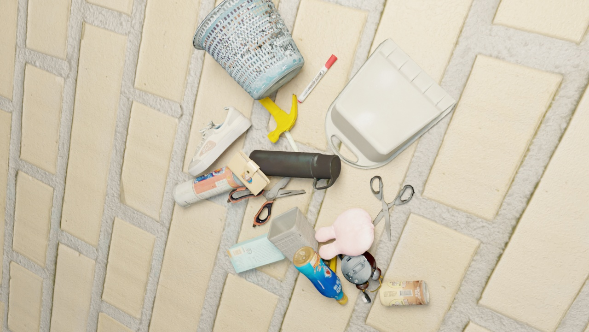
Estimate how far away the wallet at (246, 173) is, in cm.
110.4
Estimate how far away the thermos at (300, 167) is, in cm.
107.0
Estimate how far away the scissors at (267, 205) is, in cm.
115.9
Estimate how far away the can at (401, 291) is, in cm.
106.7
